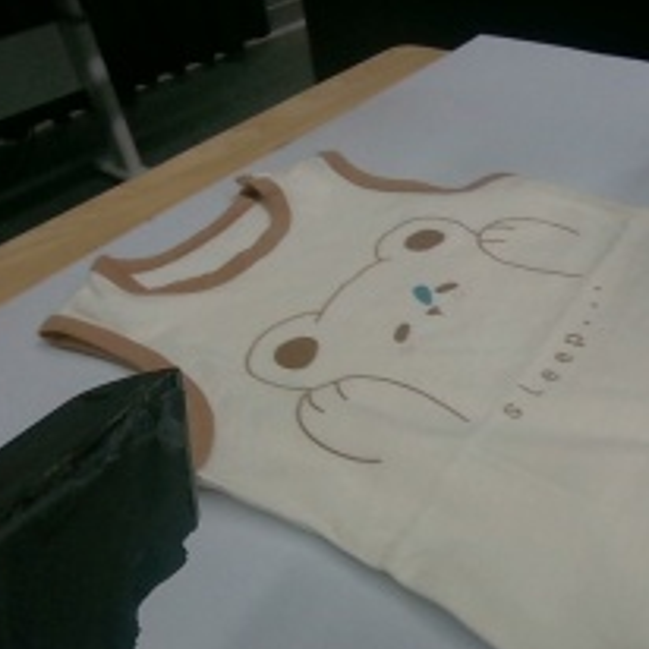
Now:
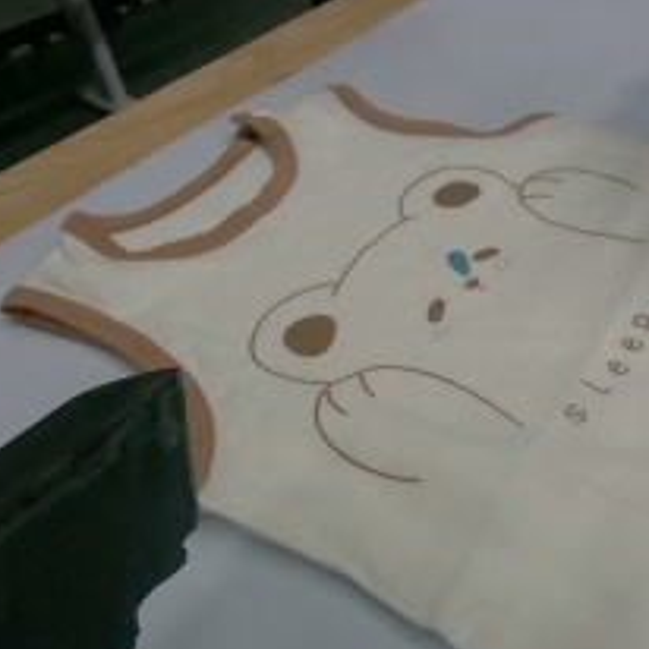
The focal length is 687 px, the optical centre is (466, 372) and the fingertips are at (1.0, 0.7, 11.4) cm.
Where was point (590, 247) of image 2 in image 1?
[534, 281]
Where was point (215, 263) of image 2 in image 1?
[219, 296]
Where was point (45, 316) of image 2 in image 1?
[76, 339]
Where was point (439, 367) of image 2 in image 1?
[402, 376]
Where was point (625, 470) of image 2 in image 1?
[550, 453]
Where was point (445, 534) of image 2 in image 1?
[399, 501]
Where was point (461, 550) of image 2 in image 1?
[411, 513]
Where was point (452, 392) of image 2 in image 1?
[411, 395]
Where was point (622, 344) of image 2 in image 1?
[555, 357]
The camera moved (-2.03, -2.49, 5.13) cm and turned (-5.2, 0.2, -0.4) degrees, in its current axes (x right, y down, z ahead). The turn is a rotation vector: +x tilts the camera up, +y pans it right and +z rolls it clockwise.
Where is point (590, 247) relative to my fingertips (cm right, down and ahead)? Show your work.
Match in image 1: (534, 281)
Lens distortion: small
With the camera's turn undone = (534, 281) rotated by (5.2, -0.2, 0.4) degrees = (534, 217)
Shift in x = 534 - 590 = -56 px
Pixels from centre = 534 - 466 = 68 px
Depth = (focal length * move right - pixels from centre * move ahead) / shift = (687 * (-2.03) - 68 * 5.13) / (-56) = (-1394.61 - 348.84) / (-56) = -1743.45 / (-56) = 31.1 cm
Right of the camera = (x - centre x) * depth / focal length = (590 - 466) * 31.1 / 687 = 5.6 cm
Down from the camera = (y - centre y) * depth / focal length = (247 - 372) * 31.1 / 687 = -5.7 cm
From the fingertips = (right, down, depth) - fingertips = (5.6, -5.7, 31.1) - (1.0, 0.7, 11.4) = (4.6, -6.4, 19.7) cm
Between the fingers? no
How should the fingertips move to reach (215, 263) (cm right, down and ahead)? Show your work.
Match in image 1: (219, 296)
Lens distortion: small
With the camera's turn undone = (219, 296) rotated by (5.2, -0.2, 0.4) degrees = (213, 230)
Shift in y = 230 - 263 = -33 px
Pixels from centre = 230 - 372 = -142 px
Depth = (focal length * move down - pixels from centre * move ahead) / shift = (687 * (-2.49) - (-142) * 5.13) / (-33) = (-1710.63 - (-728.46)) / (-33) = -982.17 / (-33) = 29.8 cm
Right of the camera = (x - centre x) * depth / focal length = (215 - 466) * 29.8 / 687 = -10.9 cm
Down from the camera = (y - centre y) * depth / focal length = (263 - 372) * 29.8 / 687 = -4.7 cm
From the fingertips = (right, down, depth) - fingertips = (-10.9, -4.7, 29.8) - (1.0, 0.7, 11.4) = (-11.9, -5.4, 18.4) cm
Between the fingers? no
